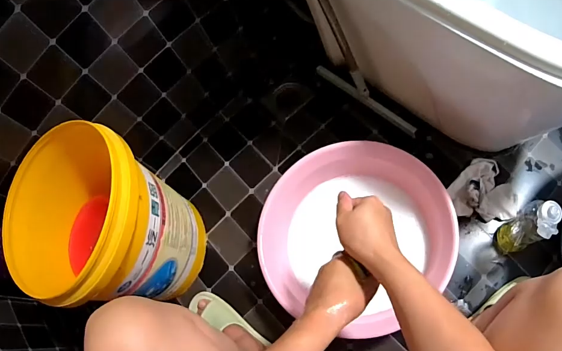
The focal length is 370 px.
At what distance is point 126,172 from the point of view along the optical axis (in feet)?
1.735

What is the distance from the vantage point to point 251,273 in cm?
77.0

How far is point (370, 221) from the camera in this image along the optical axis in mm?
416

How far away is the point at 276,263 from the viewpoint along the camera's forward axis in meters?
0.668

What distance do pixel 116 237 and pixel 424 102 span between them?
1.991 feet

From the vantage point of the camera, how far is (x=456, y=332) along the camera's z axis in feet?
0.943

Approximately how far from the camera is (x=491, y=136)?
26.18 inches

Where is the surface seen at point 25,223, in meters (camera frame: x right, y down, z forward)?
(-0.485, 0.066, 0.572)

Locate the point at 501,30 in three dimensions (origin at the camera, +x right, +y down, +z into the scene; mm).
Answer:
(272, -201, 392)

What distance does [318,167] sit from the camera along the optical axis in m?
0.680

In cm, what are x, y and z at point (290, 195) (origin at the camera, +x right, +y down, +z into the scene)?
(1.7, 3.8, 68.6)

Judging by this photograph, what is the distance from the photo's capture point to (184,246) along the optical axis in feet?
2.317

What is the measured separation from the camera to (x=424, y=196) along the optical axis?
24.49 inches
